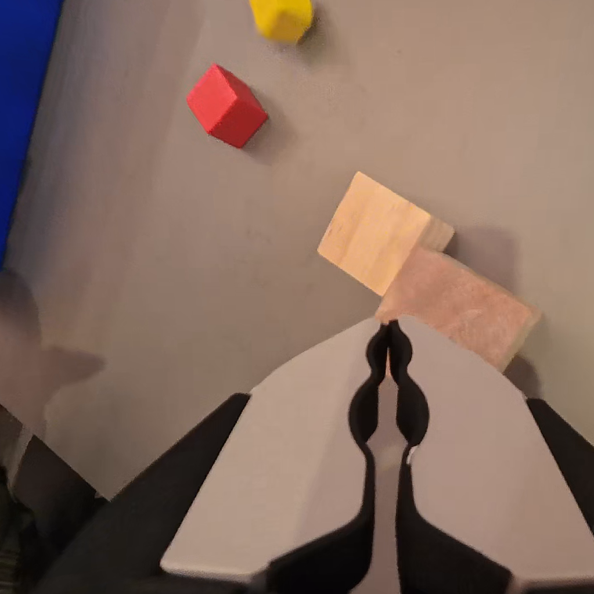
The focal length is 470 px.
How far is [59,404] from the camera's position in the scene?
0.378m

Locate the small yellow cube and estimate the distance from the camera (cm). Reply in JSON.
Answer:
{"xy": [281, 4], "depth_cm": 24.2}

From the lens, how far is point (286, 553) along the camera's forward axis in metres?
0.063

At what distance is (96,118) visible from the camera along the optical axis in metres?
0.354

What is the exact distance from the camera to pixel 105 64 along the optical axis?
1.145ft

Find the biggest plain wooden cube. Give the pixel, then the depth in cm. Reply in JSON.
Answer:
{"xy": [464, 318], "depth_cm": 16.3}

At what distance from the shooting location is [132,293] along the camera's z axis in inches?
13.23

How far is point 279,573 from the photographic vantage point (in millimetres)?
61

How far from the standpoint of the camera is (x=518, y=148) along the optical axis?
7.93 inches

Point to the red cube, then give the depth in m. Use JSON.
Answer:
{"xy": [226, 105], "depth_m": 0.259}

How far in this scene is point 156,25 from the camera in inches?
12.75

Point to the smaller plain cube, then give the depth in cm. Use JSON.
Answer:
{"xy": [383, 230], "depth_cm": 19.5}
